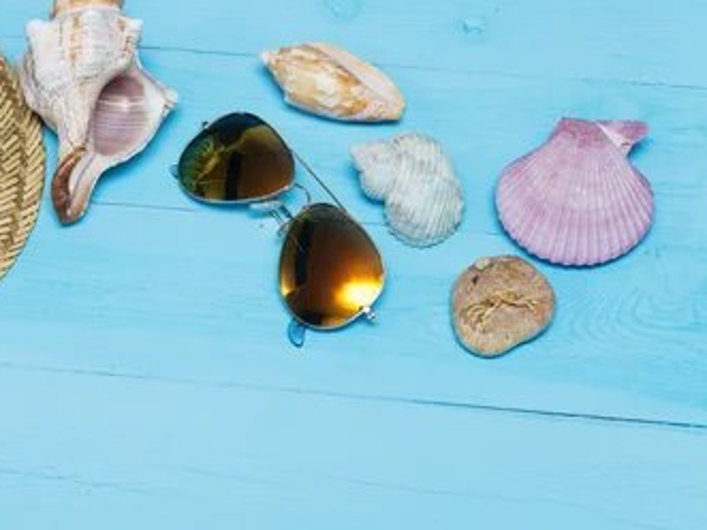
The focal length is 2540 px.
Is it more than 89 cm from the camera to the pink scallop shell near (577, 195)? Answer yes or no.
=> yes
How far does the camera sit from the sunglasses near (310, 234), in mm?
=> The sunglasses near (310, 234) sits about 1384 mm away.
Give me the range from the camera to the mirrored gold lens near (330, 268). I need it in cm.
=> Roughly 137.1 cm from the viewpoint.
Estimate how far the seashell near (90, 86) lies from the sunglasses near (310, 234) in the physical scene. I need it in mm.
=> 144 mm or so.
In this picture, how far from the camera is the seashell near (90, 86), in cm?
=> About 137.2 cm from the camera.
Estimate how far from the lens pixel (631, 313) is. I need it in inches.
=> Somewhere near 54.9 in.
